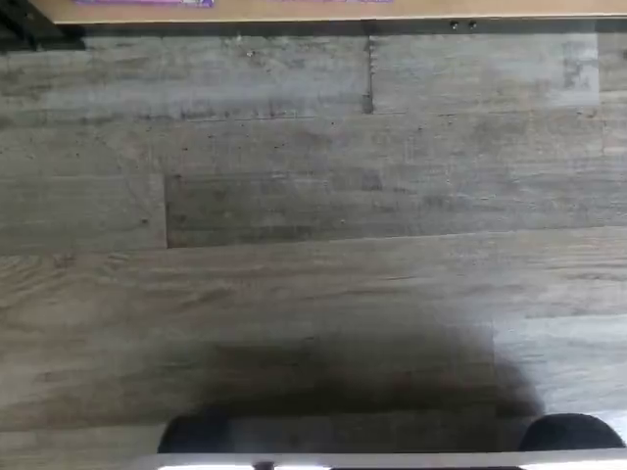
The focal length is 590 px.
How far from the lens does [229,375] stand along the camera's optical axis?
0.669 meters

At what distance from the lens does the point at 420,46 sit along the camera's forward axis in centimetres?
68.0

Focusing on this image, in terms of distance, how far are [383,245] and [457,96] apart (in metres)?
0.190

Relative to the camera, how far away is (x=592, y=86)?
68.6 cm

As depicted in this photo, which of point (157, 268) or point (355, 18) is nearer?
point (355, 18)

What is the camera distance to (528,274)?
2.229 ft

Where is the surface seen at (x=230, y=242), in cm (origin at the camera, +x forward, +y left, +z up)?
(67.0, 10.4, 0.4)

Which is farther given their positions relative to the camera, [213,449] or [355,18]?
[355,18]

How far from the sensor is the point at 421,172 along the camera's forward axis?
0.677m

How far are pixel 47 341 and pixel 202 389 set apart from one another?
180 mm

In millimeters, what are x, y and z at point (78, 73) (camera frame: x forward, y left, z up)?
(668, 273, 193)

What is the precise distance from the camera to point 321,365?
67.1 cm

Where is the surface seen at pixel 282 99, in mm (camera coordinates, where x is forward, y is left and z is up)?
(674, 45, 167)

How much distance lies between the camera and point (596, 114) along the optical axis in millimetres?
686

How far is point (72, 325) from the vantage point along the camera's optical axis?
2.183 feet

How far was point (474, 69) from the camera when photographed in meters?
0.681

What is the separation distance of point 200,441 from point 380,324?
23.9 cm

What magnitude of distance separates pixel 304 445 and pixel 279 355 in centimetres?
10.4

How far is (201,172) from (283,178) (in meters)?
0.093

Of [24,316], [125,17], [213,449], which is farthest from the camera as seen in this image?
[24,316]

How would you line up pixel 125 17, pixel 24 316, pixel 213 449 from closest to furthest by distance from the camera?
pixel 213 449 < pixel 125 17 < pixel 24 316

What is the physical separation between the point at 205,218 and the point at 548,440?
0.421 meters

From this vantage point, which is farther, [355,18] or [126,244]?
[126,244]
